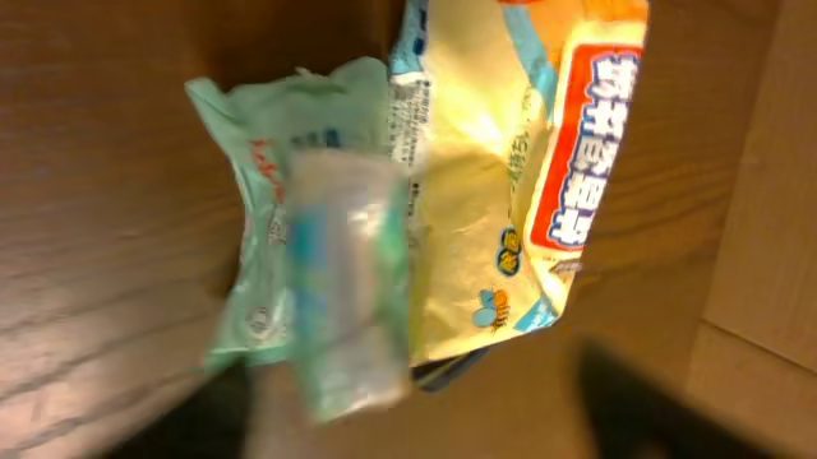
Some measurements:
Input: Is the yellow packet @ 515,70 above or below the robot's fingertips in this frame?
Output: above
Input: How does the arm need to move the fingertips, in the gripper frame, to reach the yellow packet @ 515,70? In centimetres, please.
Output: 4.0 to the right, 6.1 up, 8.9 forward
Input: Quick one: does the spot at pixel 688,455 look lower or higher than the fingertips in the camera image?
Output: lower
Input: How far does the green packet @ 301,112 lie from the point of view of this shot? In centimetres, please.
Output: 16.6
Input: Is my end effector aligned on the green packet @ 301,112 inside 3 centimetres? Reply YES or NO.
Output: NO
